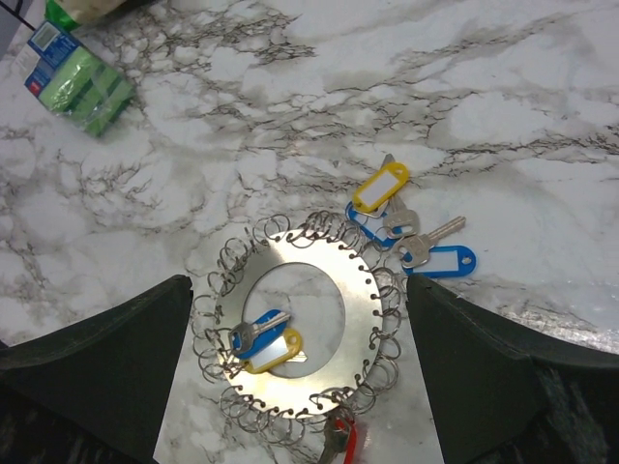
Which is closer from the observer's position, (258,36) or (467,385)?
(467,385)

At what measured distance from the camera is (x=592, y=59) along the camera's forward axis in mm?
262

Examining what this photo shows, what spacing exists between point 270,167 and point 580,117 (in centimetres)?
23.5

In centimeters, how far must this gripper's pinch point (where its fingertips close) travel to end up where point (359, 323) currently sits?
13.3

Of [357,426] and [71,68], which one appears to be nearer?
[357,426]

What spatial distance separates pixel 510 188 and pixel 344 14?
22.8 centimetres

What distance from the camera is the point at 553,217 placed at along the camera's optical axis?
0.244 meters

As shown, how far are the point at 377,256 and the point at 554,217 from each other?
0.387 ft

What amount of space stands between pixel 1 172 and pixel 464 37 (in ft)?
1.888

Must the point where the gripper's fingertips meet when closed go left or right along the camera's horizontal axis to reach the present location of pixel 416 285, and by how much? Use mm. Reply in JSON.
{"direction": "right", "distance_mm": 43}

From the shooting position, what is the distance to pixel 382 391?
0.252 metres

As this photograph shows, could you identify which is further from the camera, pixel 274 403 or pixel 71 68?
pixel 71 68

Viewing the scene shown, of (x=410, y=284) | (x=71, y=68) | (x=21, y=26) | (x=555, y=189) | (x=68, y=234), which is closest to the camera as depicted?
(x=410, y=284)

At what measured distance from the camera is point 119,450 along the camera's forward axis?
9.4cm

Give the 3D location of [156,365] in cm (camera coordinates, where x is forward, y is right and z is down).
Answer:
(11.6, -4.8, 4.0)

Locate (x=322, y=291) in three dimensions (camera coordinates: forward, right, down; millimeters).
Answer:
(288, 8, 43)

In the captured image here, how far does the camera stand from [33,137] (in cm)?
49.4

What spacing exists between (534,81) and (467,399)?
266 mm

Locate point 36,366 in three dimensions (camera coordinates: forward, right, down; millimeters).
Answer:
(67, -49, 24)

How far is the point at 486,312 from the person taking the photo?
0.328ft

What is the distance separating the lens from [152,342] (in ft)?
0.373

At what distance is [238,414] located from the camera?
0.935 ft

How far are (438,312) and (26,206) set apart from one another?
521 mm

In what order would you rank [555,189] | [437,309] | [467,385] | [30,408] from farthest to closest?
[555,189] → [437,309] → [467,385] → [30,408]

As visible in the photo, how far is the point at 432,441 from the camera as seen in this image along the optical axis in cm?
23.4

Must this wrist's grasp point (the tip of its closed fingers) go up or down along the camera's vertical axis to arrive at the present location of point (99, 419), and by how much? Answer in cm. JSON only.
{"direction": "down", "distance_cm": 2.2}

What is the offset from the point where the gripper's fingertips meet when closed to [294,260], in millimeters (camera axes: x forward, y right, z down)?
(153, -8, 1)
